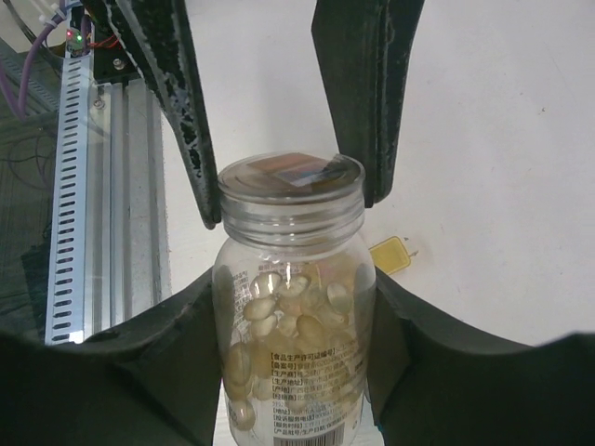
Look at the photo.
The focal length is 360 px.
(1) What's the depth to the spot at (117, 126)? Measure in inches. Number only.
Solution: 16.6
(2) Tell me the distance between the spot at (553, 89) and the spot at (561, 109). Measure in inches. Number only.
Solution: 1.0
(3) Check whether the spot at (472, 330) lies at a greater depth than the spot at (259, 88).
Solution: No.
(4) Need to know how much deeper the spot at (561, 109) is than the spot at (441, 415). Measure in inches. Number only.
Solution: 12.2
